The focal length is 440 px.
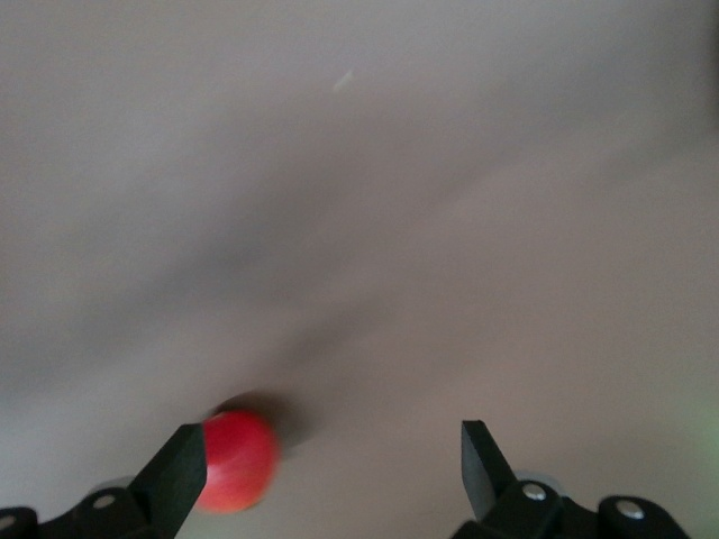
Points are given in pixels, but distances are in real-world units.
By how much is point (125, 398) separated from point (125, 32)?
28.7 centimetres

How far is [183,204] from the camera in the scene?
293 mm

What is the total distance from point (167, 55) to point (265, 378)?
0.245 m

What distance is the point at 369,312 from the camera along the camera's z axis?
13.04 inches

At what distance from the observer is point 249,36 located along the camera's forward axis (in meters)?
0.245

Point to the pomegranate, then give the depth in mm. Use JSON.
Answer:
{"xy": [239, 462], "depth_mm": 333}

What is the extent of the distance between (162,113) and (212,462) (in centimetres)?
24.9

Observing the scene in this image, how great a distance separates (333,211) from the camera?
0.964 feet

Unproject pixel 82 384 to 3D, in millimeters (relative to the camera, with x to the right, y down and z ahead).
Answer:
(-239, 97, 368)

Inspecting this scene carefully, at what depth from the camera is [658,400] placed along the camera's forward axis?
36.9 cm

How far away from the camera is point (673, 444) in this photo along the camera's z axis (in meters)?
0.393

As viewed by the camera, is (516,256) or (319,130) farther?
(516,256)

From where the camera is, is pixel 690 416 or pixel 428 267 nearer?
pixel 428 267

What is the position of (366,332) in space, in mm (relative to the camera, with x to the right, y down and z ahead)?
(4, 48, 340)

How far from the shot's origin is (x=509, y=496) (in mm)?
103

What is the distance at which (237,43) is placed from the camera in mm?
246

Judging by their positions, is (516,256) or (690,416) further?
(690,416)

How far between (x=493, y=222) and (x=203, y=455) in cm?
22.7
